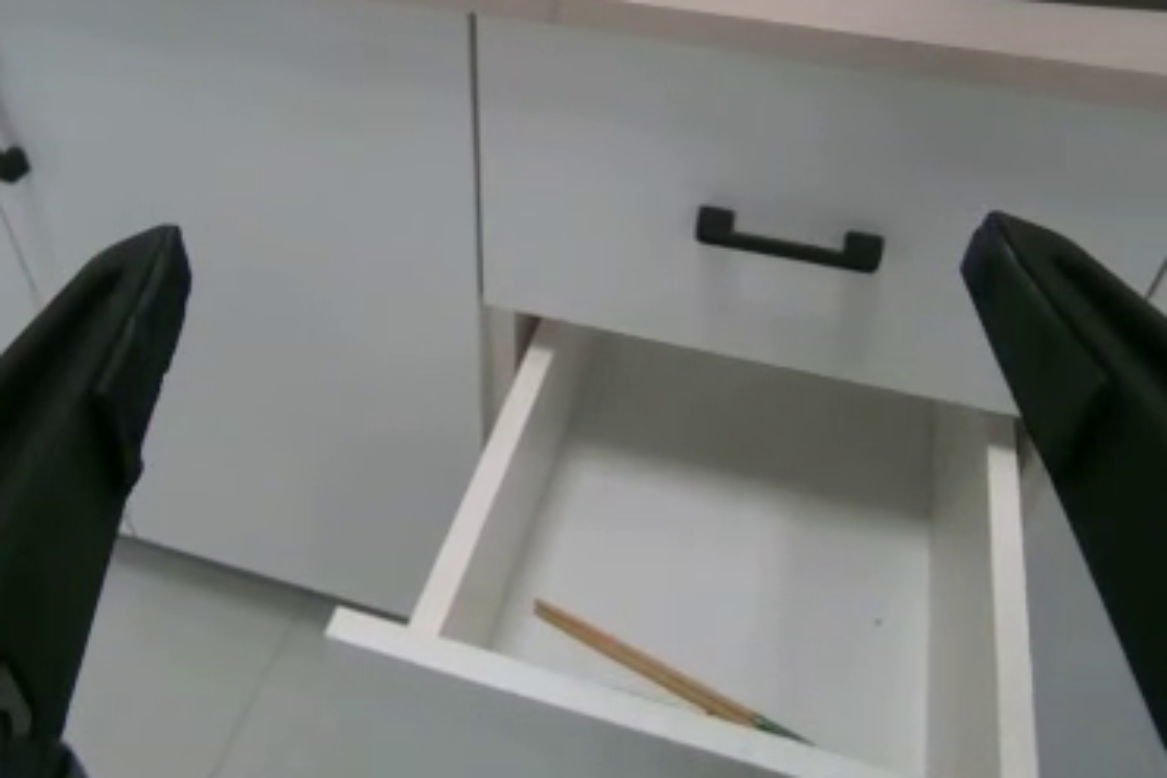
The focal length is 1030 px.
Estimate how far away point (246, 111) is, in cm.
63.9
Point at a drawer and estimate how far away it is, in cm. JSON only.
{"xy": [754, 509], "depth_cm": 77.8}
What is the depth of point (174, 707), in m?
1.009
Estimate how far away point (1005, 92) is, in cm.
49.7
